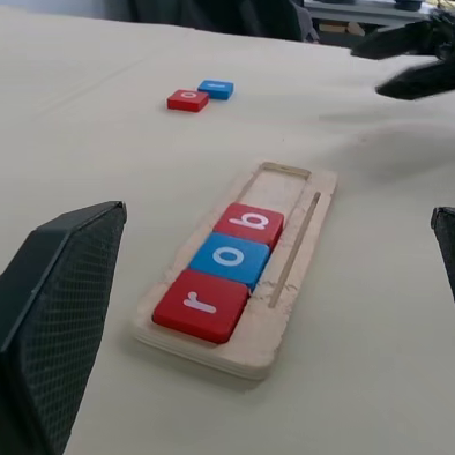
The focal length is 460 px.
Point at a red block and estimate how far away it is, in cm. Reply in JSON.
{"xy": [203, 305], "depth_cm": 18.0}
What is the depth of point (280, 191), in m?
0.287
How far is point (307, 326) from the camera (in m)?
0.200
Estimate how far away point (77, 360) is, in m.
0.074
